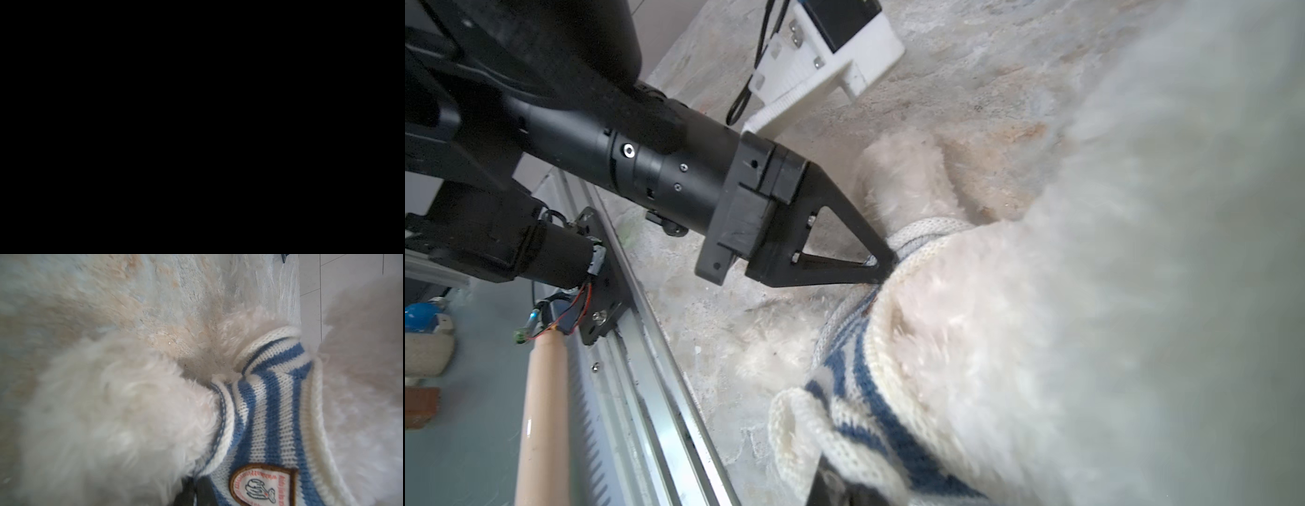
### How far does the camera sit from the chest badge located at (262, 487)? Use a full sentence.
Seen from the camera, the chest badge located at (262, 487) lies at a depth of 0.074 m.

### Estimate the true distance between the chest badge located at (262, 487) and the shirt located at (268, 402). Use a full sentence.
distance from the chest badge located at (262, 487) to the shirt located at (268, 402) is roughly 0.042 m

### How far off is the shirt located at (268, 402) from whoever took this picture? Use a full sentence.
The estimated depth of the shirt located at (268, 402) from the camera is 0.081 m.

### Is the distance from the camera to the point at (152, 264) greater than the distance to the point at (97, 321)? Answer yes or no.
Yes

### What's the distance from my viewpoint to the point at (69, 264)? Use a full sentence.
The estimated depth of the point at (69, 264) from the camera is 0.073 m.

